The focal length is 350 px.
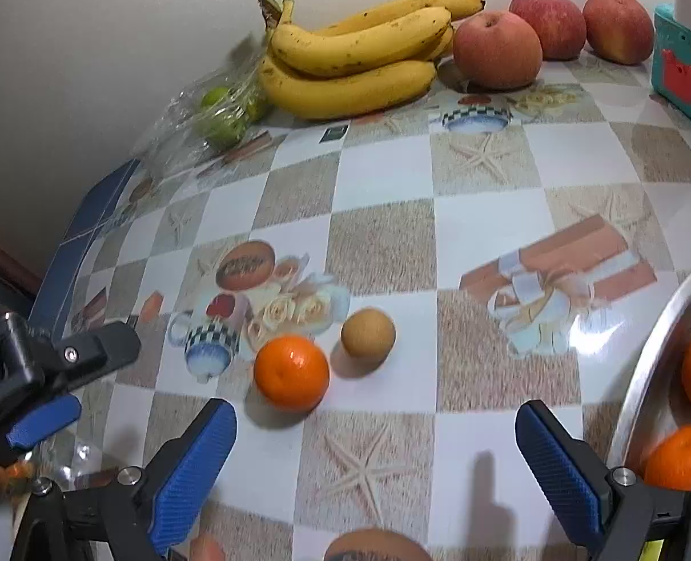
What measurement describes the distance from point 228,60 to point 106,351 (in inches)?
16.49

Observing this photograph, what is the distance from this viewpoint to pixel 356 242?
0.208 m

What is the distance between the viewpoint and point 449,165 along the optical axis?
0.683 feet

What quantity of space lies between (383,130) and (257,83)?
153mm

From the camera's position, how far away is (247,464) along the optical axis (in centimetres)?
16.6

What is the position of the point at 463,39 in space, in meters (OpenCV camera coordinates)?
(0.085, -0.187, 0.210)

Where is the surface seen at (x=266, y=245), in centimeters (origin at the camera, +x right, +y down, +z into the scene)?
(-5.5, -2.4, 23.9)

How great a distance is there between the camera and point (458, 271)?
172 millimetres

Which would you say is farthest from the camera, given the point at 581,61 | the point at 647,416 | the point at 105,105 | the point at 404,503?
the point at 105,105

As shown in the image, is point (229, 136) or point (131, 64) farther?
point (131, 64)

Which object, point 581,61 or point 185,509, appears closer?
point 185,509

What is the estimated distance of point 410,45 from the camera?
229 millimetres

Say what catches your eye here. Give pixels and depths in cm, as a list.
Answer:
- metal bowl [661,323]: 9.1 cm
- small brown fruit [368,333]: 15.3 cm
- loose orange [290,372]: 15.0 cm

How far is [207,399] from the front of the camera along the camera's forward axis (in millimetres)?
199

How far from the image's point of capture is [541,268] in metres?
0.154

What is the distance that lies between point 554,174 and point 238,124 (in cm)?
29.3

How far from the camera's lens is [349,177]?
0.775ft

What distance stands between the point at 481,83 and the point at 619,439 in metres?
0.258
